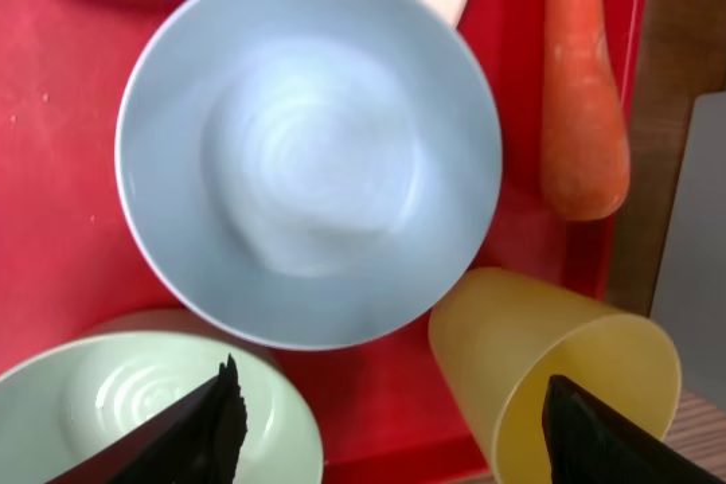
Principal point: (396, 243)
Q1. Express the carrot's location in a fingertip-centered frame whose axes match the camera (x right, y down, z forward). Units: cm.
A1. (8.0, -7.5, 8.5)

